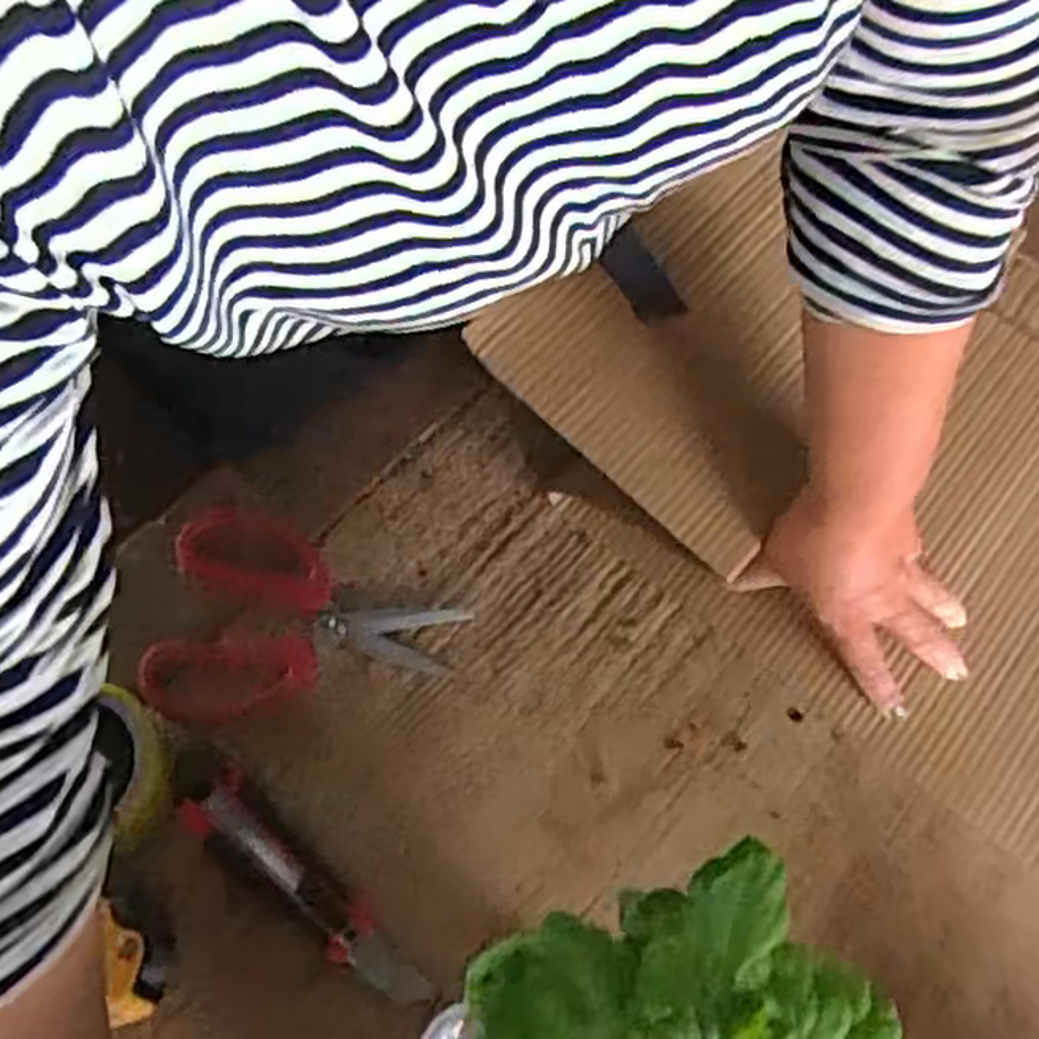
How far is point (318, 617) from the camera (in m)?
0.624
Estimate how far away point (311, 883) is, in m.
0.556
